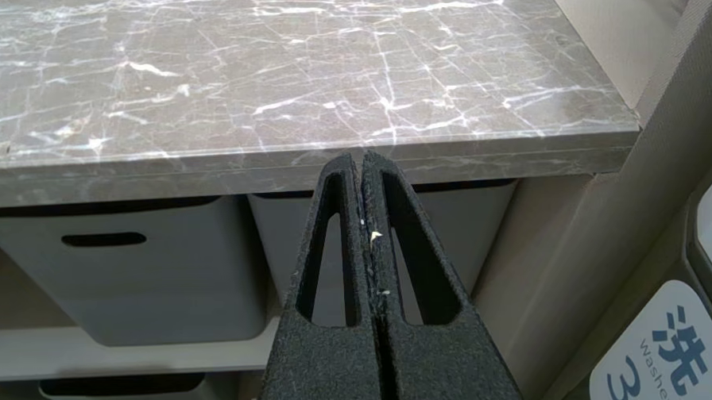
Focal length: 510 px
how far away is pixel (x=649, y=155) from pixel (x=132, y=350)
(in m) It's about 0.617 m.
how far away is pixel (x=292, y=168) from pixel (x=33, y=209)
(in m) It's about 0.271 m.
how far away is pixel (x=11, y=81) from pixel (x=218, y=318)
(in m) It's about 0.362 m.
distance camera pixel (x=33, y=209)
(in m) It's 0.428 m away.
